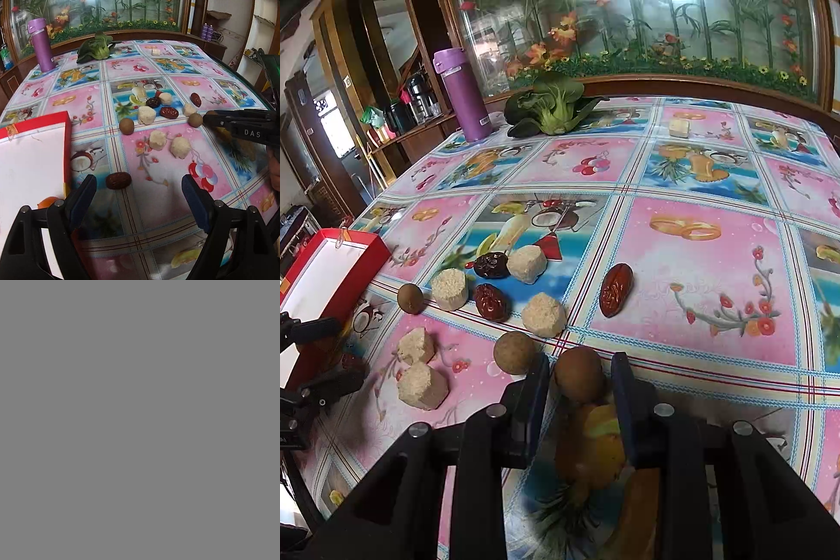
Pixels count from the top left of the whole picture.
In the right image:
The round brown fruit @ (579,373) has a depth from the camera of 10.7 centimetres.
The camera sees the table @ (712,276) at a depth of 14.3 centimetres.
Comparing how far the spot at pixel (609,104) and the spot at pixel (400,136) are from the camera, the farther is the spot at pixel (400,136).
